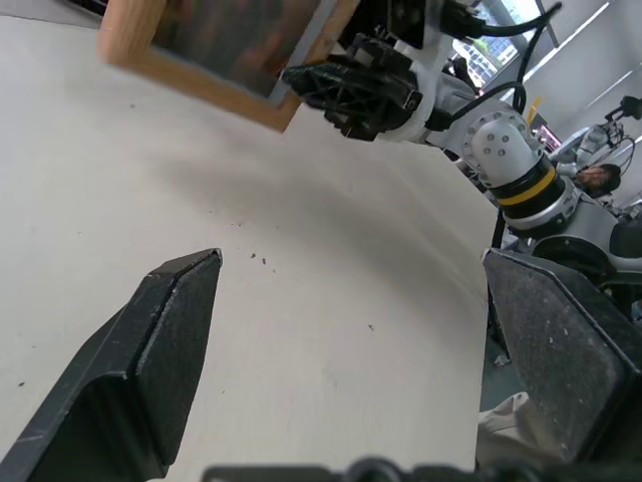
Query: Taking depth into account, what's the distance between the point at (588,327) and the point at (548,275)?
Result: Just about 15 mm.
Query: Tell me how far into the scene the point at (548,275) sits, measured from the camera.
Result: Approximately 79 mm.
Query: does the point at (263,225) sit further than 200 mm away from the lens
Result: Yes.
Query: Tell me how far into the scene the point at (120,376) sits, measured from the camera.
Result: 59 mm from the camera.
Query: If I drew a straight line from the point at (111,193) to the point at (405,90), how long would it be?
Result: Straight line: 173 mm.
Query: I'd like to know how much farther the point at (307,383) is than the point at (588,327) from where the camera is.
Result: It's 130 mm deeper.
